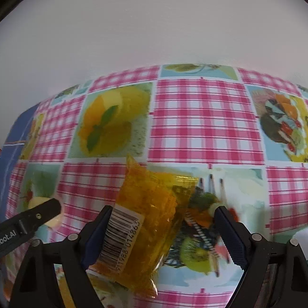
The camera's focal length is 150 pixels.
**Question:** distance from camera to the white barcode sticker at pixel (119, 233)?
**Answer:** About 8.7 centimetres

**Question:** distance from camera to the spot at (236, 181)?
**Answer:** About 11.6 centimetres

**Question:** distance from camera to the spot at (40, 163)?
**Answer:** About 18.8 centimetres

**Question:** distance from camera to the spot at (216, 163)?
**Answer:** About 12.8 centimetres

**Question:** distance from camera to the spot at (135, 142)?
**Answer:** About 15.6 centimetres

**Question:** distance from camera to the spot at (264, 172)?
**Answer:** About 11.3 centimetres

